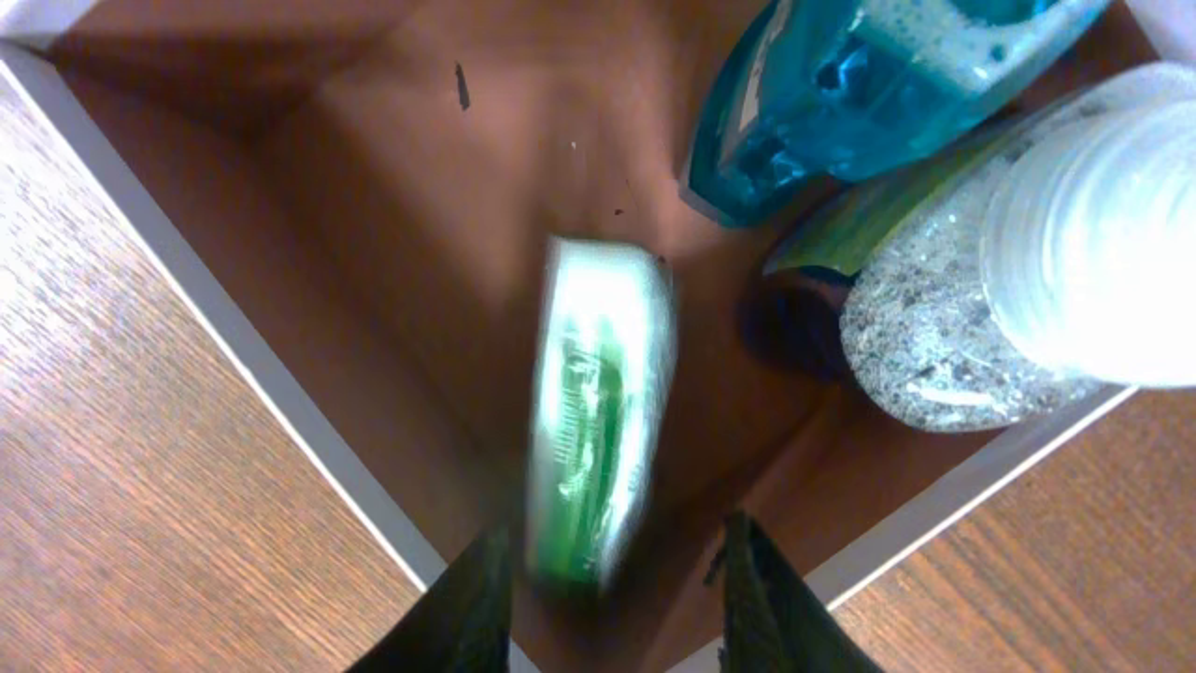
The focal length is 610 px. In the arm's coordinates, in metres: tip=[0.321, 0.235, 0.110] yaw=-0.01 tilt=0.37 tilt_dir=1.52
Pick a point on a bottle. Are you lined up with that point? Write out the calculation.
Bottle: at (948, 346)
Spot straight below the gripper: (589, 460)
Gap right in the image ≈ 0.067 m
Gap up in the image ≈ 0.032 m
Image right, in the arm's axes = (cos(yaw), sin(yaw)) = (cos(-0.01), sin(-0.01)) = (1.000, -0.010)
Image up, in the arm's axes = (-sin(yaw), cos(yaw)) = (0.010, 1.000)
Move = gap right × image right + gap up × image up = 0.067 × (1.000, -0.010) + 0.032 × (0.010, 1.000) = (0.067, 0.031) m
New position = tip + move = (0.321, 0.235) + (0.067, 0.031) = (0.388, 0.266) m
Length of the move = √(0.067² + 0.031²) = 0.074 m
Lined up (within 0.02 m)? 0.074 ≥ 0.02, so no
